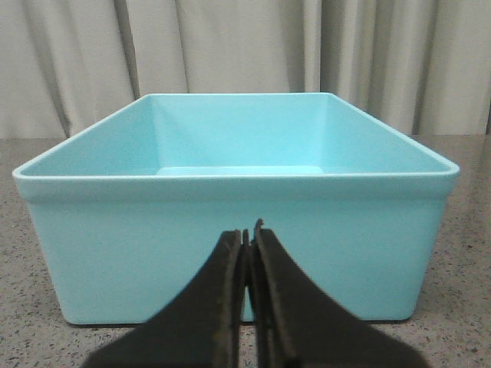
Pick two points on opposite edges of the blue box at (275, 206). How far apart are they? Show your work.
Physical span ≈ 21.8 cm
Opposite edges: (30, 210), (444, 204)
Span in pixels = √((444 − 30)² + (210 − 204)²) = 414 px
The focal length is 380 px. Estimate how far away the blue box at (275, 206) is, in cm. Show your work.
Depth = focal length × physical span / span in pixels = 380 × 21.8 / 414 = 20.0 cm
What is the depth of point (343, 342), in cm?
6.1
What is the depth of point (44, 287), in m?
0.271
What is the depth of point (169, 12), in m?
0.605
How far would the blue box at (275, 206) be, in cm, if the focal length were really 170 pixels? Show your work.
Depth = focal length × physical span / span in pixels = 170 × 21.8 / 414 = 9.0 cm
